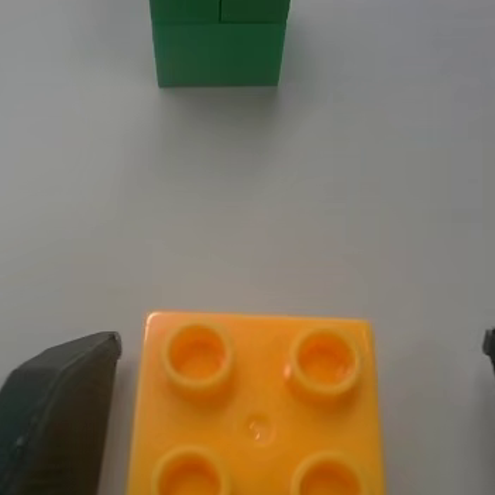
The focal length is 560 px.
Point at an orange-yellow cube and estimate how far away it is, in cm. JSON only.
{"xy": [257, 467], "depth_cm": 7.5}
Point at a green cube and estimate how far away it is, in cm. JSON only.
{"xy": [193, 52], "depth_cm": 13.0}
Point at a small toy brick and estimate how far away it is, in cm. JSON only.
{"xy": [244, 2], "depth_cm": 11.9}
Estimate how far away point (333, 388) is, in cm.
7.8
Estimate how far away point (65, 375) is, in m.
0.07
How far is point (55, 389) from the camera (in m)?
0.07
